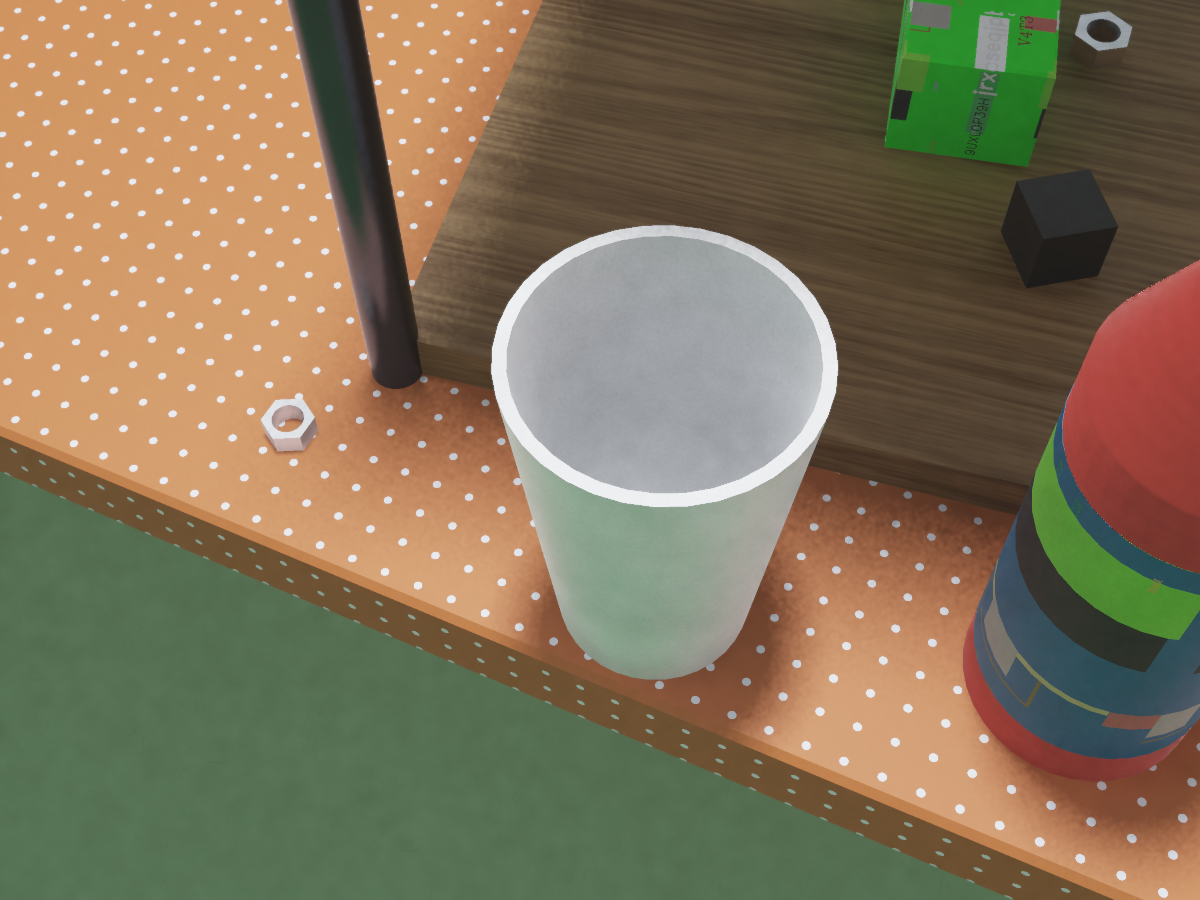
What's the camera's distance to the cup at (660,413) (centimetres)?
38.4 centimetres
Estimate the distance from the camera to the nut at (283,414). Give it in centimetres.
43.5 centimetres
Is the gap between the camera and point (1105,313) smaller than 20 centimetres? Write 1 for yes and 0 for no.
0
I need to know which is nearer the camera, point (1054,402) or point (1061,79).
Point (1054,402)
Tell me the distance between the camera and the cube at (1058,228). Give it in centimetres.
42.5 centimetres
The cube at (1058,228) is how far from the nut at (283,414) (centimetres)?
21.9 centimetres
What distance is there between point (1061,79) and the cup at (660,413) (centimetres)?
19.5 centimetres
